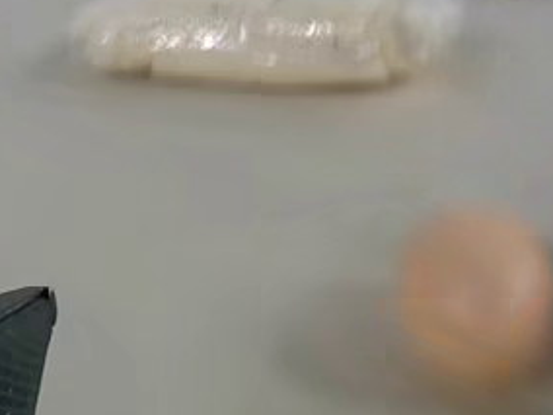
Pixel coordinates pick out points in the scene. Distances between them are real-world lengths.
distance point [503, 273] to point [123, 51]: 283mm.
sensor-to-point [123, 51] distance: 409mm.
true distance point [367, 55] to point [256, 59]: 54mm.
